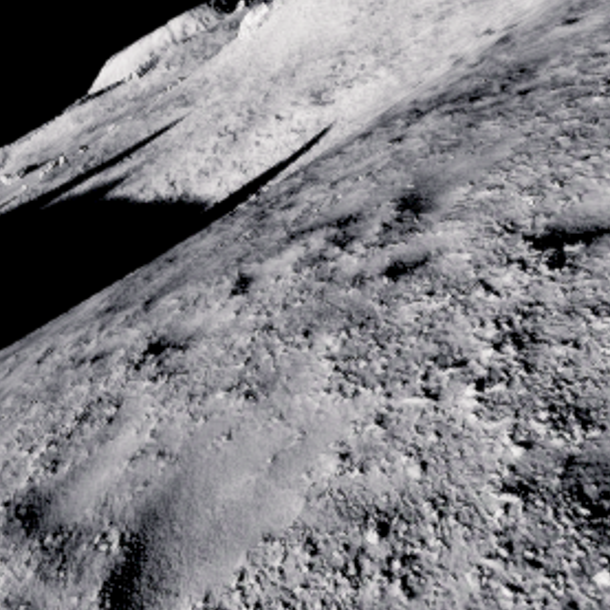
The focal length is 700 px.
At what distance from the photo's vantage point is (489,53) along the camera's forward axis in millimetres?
13472

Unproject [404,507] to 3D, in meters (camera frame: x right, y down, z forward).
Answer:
(0.41, 0.83, 3.05)

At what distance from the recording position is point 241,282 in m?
7.30

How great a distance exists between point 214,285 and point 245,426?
3.64 m

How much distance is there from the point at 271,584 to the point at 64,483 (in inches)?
103

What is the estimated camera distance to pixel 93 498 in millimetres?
4676

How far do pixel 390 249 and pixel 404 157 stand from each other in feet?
10.2

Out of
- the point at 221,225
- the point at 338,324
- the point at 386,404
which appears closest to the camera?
the point at 386,404

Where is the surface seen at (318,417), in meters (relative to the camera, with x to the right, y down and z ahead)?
(0.07, 0.61, 4.06)

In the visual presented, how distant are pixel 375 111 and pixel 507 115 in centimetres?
2365

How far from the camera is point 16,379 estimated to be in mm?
9483

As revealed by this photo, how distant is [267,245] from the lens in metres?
8.41

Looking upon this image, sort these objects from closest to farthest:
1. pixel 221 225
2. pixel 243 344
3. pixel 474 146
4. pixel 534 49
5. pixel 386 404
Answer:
pixel 386 404 → pixel 243 344 → pixel 474 146 → pixel 534 49 → pixel 221 225

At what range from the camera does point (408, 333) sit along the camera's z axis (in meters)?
4.35

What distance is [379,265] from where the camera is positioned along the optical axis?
18.3 ft

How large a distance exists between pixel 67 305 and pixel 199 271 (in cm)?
2735

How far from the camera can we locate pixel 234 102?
225ft

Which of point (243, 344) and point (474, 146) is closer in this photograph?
point (243, 344)

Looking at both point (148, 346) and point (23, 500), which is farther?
point (148, 346)

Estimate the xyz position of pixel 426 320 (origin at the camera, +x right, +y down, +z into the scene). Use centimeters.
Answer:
(74, 8, 437)

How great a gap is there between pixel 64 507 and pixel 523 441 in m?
3.15

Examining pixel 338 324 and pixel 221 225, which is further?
pixel 221 225

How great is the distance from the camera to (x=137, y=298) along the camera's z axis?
33.0 ft
